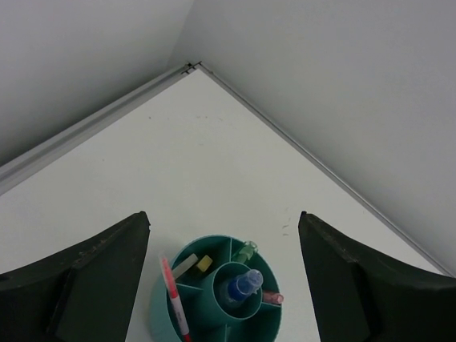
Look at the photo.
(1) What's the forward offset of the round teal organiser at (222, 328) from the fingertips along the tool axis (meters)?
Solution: 0.015 meters
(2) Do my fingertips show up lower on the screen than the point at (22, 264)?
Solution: No
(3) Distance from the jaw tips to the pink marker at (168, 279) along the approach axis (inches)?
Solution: 2.0 inches
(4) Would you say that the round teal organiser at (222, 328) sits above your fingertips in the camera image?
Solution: No
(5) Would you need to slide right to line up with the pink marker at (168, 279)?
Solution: No
